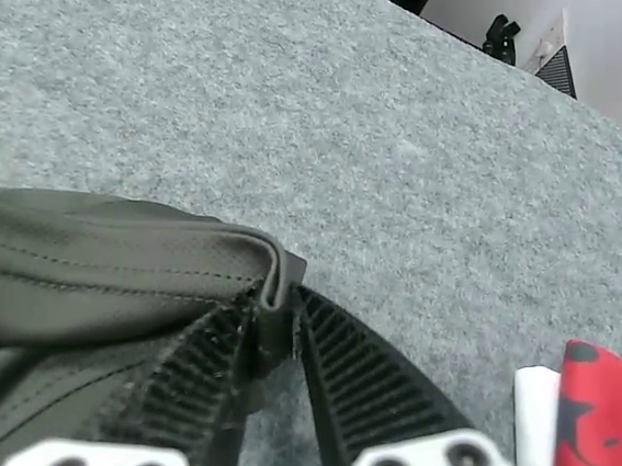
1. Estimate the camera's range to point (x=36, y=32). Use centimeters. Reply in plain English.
It's roughly 21.8 cm from the lens.
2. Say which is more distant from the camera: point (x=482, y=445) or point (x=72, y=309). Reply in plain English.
Point (x=72, y=309) sits farther back.
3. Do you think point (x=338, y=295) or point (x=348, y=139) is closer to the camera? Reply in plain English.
Point (x=338, y=295) is in front.
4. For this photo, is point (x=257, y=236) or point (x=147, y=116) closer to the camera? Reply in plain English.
Point (x=257, y=236) is nearer.
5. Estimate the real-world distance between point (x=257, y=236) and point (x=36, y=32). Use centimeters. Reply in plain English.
It comes to 15.0 cm.
